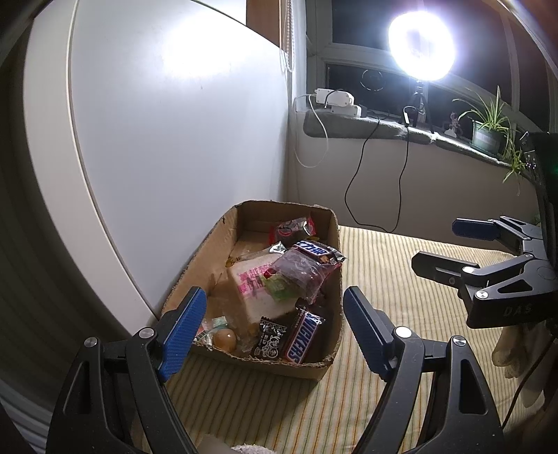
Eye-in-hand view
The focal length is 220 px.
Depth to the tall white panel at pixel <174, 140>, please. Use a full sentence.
In this image, the depth of the tall white panel at pixel <174, 140> is roughly 8 in.
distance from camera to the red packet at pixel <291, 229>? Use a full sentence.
Judging by eye, the red packet at pixel <291, 229> is 13 in from the camera.
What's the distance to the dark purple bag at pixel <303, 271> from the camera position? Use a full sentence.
The estimated depth of the dark purple bag at pixel <303, 271> from the camera is 8 in.
